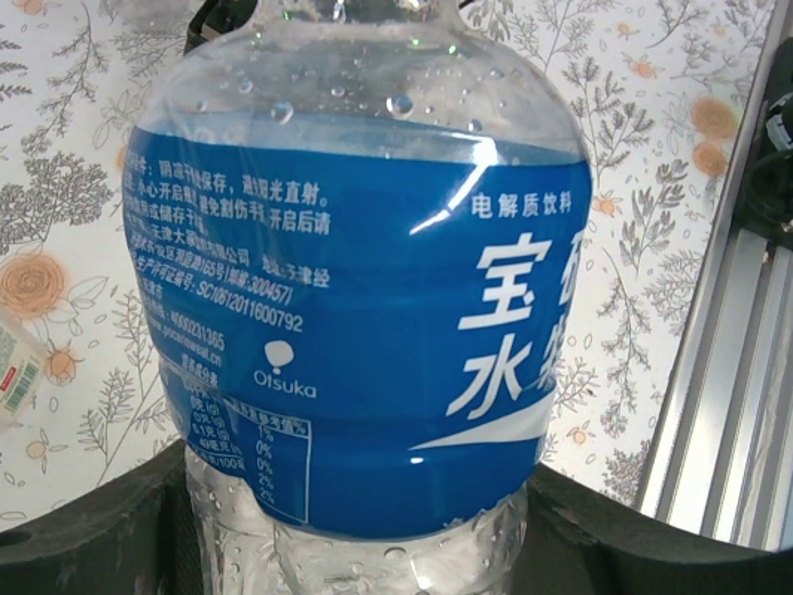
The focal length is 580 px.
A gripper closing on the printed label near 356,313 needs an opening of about 0.05 m.
